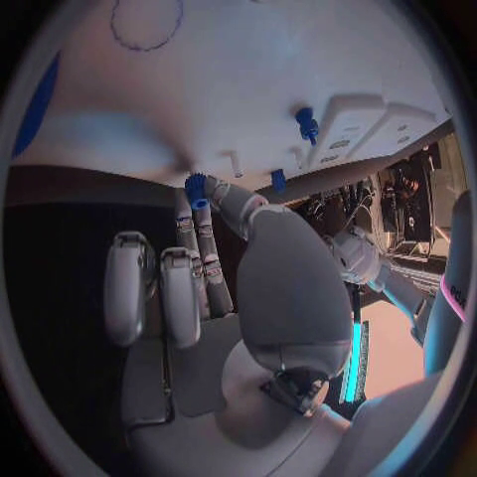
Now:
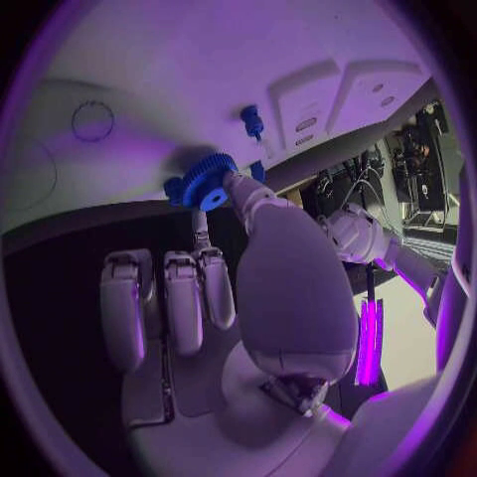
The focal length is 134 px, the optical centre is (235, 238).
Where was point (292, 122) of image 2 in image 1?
[332, 139]
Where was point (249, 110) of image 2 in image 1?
[308, 114]
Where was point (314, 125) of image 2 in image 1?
[343, 147]
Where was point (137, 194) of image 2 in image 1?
[150, 171]
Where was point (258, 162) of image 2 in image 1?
[280, 170]
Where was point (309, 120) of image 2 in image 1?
[343, 142]
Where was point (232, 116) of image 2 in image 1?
[290, 112]
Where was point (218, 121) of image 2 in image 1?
[276, 111]
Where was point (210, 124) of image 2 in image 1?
[268, 111]
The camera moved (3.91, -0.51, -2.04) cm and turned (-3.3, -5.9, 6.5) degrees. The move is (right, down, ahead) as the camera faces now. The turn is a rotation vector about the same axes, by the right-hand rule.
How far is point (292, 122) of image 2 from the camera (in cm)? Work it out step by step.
Match in image 1: (332, 139)
Lens distortion: too large to triangulate
Depth: about 10.1 cm
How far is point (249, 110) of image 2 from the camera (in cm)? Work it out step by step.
Match in image 1: (308, 114)
Lens distortion: too large to triangulate
Depth: about 8.1 cm
